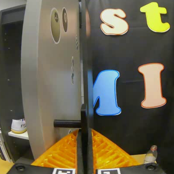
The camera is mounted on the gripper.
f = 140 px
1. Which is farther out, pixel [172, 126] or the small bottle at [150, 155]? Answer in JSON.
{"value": "pixel [172, 126]"}
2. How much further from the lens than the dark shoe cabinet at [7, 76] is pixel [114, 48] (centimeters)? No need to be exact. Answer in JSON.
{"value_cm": 26}
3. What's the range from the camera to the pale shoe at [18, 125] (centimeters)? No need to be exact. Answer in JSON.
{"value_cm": 51}
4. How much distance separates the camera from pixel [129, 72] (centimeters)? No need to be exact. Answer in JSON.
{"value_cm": 77}
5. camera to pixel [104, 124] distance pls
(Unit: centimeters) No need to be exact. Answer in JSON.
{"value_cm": 81}
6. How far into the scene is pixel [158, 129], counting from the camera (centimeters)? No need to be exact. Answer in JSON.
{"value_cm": 74}
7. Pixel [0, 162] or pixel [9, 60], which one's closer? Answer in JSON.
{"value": "pixel [9, 60]"}
